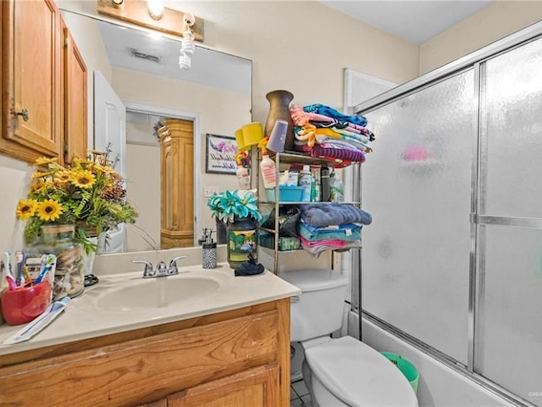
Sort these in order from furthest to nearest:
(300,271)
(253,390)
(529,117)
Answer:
(300,271), (529,117), (253,390)

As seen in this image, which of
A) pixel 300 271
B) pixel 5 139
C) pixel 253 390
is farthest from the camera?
pixel 300 271

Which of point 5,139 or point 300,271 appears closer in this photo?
point 5,139

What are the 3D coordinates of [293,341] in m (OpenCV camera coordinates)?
(0.12, 0.71, 1.36)

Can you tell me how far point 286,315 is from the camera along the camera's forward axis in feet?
3.17

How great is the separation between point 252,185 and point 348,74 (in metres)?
1.08

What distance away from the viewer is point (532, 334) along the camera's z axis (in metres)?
1.09

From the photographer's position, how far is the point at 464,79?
1312mm

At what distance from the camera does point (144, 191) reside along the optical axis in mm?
1261

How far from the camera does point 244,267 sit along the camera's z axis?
118 cm

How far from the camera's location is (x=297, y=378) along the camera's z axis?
5.39ft

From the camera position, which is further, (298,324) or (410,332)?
(410,332)

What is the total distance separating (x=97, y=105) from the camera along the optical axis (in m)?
1.18

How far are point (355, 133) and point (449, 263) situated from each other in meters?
0.86

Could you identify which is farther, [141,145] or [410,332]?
[410,332]

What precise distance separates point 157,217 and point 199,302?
573 mm

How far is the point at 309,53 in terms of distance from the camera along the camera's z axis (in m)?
1.69

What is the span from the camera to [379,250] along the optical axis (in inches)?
71.8

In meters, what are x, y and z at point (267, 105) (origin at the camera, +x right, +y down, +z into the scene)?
(-0.02, -0.57, 1.53)

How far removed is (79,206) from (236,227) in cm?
60

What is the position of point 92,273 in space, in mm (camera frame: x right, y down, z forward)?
(-744, 292, 1120)

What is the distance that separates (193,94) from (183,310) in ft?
3.41

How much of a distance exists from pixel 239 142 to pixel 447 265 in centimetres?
131
